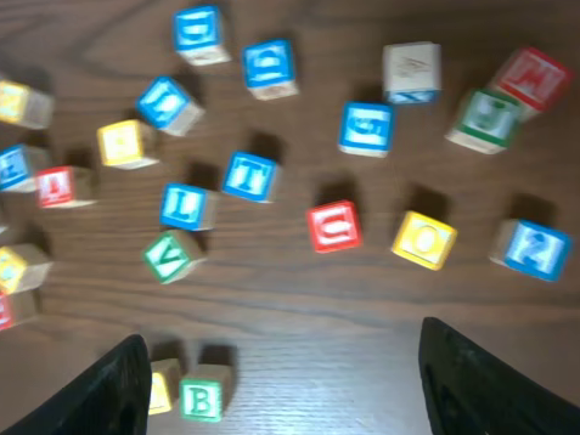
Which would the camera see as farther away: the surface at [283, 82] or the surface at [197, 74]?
the surface at [197, 74]

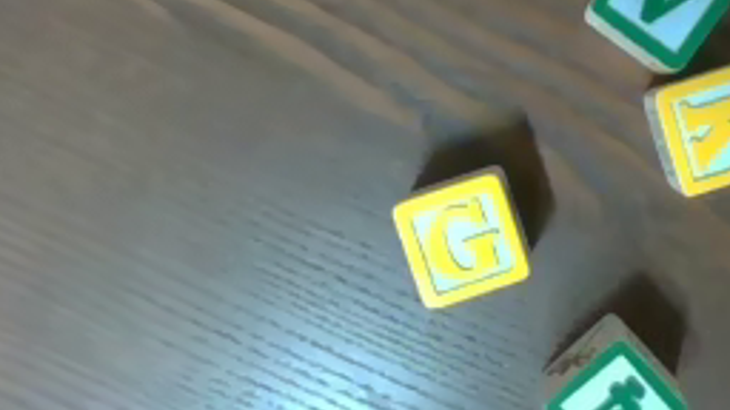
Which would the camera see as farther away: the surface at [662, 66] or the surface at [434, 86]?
the surface at [434, 86]

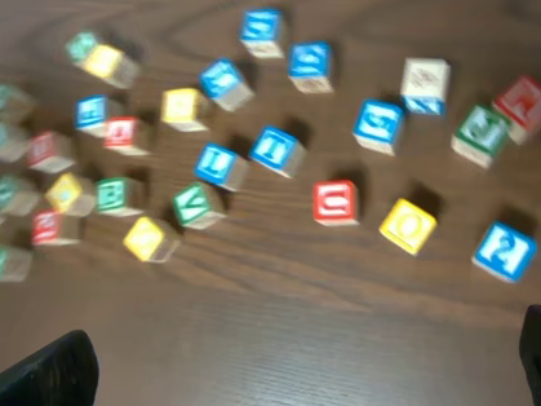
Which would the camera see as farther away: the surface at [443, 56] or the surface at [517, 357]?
the surface at [443, 56]

